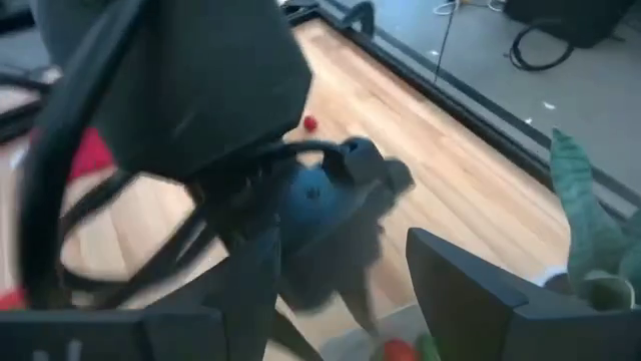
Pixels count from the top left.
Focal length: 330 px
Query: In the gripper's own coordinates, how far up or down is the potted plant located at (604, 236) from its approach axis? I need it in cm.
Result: It's 5.9 centimeters down in the gripper's frame.
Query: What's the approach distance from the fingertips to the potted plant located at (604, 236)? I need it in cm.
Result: The potted plant located at (604, 236): 10.3 centimeters.
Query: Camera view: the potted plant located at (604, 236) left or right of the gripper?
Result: Confirmed: right.
